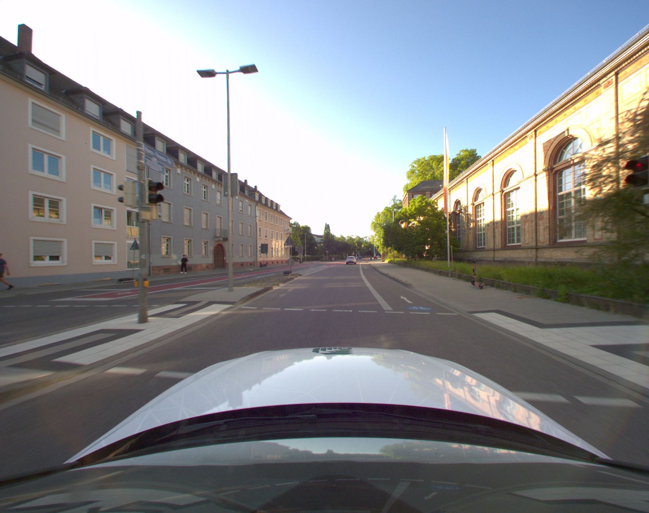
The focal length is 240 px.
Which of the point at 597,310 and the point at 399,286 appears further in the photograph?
the point at 399,286

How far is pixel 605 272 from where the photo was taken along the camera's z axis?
5.89 meters

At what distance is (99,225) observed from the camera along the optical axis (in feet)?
58.4

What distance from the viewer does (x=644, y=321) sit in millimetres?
4824

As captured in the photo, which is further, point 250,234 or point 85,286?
point 250,234

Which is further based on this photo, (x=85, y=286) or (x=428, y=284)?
(x=85, y=286)

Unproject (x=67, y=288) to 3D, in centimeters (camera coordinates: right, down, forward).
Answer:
(-1507, 189, 1402)

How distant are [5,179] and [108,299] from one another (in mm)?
11078

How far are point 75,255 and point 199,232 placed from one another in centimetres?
1277

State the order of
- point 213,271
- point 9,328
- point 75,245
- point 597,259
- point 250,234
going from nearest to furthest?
point 9,328 → point 597,259 → point 75,245 → point 213,271 → point 250,234

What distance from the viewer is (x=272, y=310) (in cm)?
678

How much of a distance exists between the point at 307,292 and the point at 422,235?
23.5m

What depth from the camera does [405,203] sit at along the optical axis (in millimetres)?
63293

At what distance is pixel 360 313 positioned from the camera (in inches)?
254

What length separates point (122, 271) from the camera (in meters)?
19.4

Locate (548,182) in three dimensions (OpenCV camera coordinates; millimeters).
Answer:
(13508, -4405, 14951)

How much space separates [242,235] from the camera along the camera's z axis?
38.2 m

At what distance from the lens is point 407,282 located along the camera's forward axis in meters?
13.3

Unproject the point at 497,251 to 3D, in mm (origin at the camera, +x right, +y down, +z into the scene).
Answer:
(14155, -278, 20406)

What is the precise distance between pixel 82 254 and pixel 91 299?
34.8 feet

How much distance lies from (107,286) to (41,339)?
1294 centimetres

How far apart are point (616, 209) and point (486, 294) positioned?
13.4ft

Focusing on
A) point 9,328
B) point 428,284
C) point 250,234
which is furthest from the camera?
point 250,234
